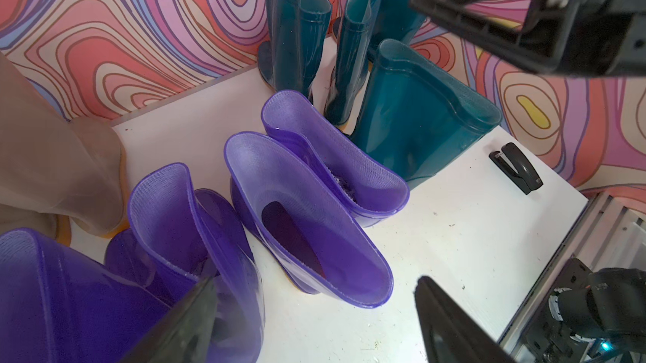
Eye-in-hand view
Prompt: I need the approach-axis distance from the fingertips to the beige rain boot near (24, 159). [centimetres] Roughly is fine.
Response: 16

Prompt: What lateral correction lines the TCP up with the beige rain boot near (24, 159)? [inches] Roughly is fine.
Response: left by 12

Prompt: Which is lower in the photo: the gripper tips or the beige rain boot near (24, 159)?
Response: the gripper tips

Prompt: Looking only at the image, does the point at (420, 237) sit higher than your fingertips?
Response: yes

